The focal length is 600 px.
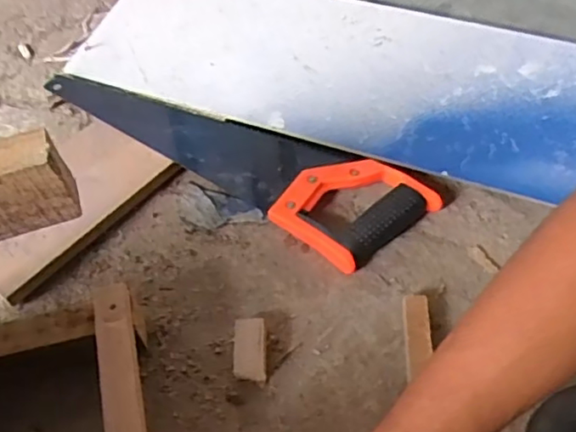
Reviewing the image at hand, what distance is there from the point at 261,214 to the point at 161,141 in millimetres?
130

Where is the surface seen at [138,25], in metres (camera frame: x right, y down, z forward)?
(-0.177, -0.226, 0.716)

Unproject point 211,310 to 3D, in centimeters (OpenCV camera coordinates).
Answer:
(-6.8, 8.5, 54.0)

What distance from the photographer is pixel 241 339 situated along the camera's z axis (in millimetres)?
507

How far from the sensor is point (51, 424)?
1.586ft

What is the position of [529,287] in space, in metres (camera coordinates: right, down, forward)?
(0.140, 0.041, 0.348)

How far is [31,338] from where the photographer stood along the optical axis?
0.474 m

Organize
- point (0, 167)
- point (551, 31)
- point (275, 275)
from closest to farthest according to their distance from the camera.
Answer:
point (0, 167)
point (275, 275)
point (551, 31)

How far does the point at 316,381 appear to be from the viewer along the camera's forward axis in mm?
501

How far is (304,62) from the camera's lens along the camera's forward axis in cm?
67.6

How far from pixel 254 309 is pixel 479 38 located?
41.6 centimetres

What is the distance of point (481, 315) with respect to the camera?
362 millimetres

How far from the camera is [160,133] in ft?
2.047

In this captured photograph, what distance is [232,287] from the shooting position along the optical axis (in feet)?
1.823

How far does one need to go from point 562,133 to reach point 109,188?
18.31 inches

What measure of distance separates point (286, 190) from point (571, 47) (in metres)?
0.379

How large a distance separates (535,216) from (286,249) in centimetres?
24.5

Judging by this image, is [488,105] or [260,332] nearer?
[260,332]

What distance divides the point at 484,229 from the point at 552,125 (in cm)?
14.1

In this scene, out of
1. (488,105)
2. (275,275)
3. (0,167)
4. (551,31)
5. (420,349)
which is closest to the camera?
(0,167)

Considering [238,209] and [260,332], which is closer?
[260,332]

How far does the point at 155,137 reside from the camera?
2.044 ft

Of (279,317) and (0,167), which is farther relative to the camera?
(279,317)
